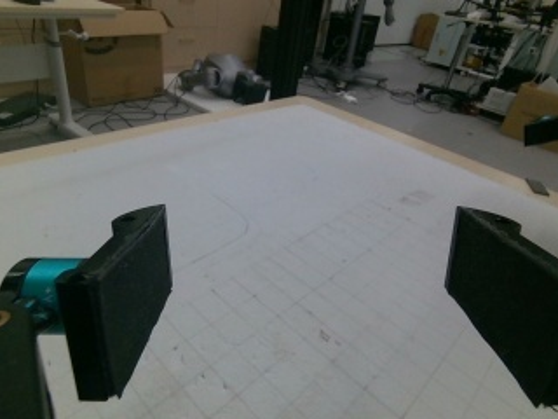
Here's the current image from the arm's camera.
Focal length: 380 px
Prompt: Let me know how far beyond pixel column 553, row 180 pixel column 381, row 109 sits along the viewing direction. (in feet) Leave out the unit.
Response: 2.5

Prompt: If I'm looking through this camera, how far away is pixel column 426, row 37 in feet? Leave out the unit.
Response: 16.1

Prompt: Give me the depth of pixel column 194, row 65. (in feet) Leave out the unit.
Response: 8.7

Prompt: Pixel column 332, row 274 is it farther from camera than pixel column 258, row 390? Write 1 for yes and 0 for no.
Response: 1

Prompt: Where along the depth axis is pixel column 28, row 233, counting from the camera in feet? Leave out the unit.
Response: 1.0

Prompt: Checking: how far is pixel column 258, row 390 from pixel column 332, row 274 in feet? Leave out the unit.
Response: 0.4

Prompt: Distance of pixel column 28, row 233 relative to pixel column 381, row 109 in feet? Leave out the unit.
Response: 9.5

